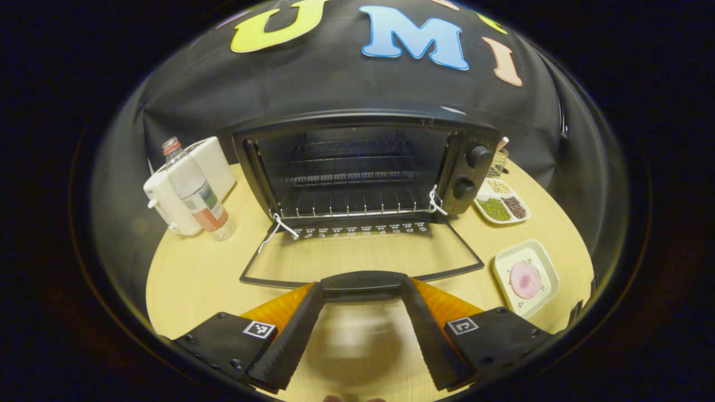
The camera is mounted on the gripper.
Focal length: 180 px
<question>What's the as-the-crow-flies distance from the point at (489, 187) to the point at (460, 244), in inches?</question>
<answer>8.5 in</answer>
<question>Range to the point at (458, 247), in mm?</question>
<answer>230 mm</answer>
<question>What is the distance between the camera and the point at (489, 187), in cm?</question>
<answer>33.3 cm</answer>
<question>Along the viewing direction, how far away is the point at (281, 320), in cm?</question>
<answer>7.8 cm</answer>
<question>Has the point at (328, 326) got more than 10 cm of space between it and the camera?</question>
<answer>yes</answer>
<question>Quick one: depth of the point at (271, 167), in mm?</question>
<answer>230 mm</answer>
